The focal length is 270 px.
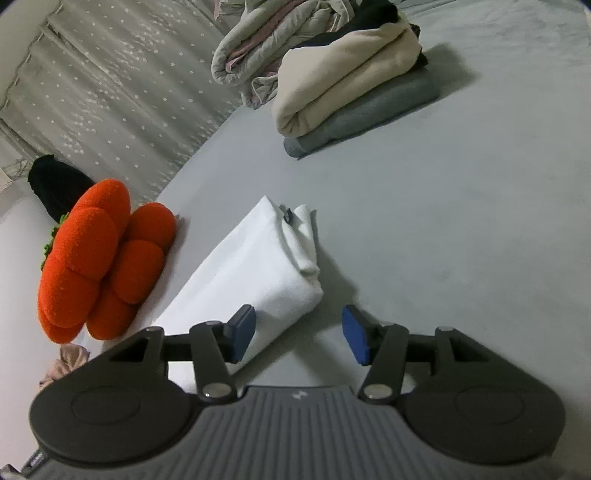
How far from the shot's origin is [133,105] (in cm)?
174.9

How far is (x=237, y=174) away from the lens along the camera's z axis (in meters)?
0.495

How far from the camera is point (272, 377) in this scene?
0.169 metres

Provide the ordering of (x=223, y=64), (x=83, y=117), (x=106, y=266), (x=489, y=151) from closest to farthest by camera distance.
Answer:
(x=489, y=151)
(x=106, y=266)
(x=223, y=64)
(x=83, y=117)

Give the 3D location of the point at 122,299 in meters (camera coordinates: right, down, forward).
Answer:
(-0.335, 0.106, 0.443)

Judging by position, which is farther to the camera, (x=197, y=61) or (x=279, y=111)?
(x=197, y=61)

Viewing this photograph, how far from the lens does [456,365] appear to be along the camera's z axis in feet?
0.209

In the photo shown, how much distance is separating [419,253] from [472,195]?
0.051 metres

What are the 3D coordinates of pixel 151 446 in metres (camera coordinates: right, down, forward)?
(-0.029, 0.040, 0.038)

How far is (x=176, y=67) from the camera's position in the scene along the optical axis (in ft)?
5.564

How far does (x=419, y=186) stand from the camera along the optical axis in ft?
0.591

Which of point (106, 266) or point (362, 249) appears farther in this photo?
point (106, 266)

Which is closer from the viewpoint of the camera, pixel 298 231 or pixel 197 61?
pixel 298 231

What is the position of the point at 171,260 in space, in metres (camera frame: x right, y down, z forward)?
(-0.236, 0.030, 0.479)

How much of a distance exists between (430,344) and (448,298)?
0.162 ft

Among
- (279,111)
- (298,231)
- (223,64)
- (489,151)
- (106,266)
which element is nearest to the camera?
(489,151)

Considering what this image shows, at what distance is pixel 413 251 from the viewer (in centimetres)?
15.5

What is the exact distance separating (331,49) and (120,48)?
234.5 centimetres

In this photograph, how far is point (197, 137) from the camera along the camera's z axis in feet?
6.769

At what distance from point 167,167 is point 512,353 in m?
2.488

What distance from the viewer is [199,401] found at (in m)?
0.057

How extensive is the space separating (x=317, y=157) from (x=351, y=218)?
130 millimetres

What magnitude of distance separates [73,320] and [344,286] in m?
0.487
